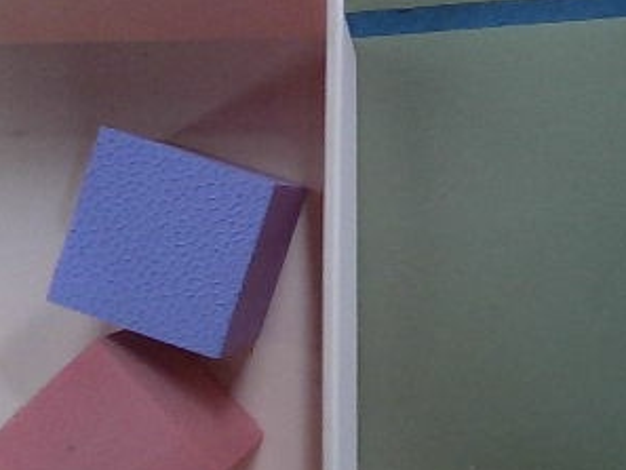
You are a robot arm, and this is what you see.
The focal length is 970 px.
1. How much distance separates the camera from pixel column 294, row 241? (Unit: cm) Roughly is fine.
Around 38 centimeters.
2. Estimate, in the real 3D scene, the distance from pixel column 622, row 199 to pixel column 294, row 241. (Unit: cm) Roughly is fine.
Around 13 centimeters.
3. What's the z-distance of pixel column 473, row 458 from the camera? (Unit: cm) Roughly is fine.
Around 37 centimeters.
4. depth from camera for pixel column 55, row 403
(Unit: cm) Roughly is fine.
Around 34 centimeters.
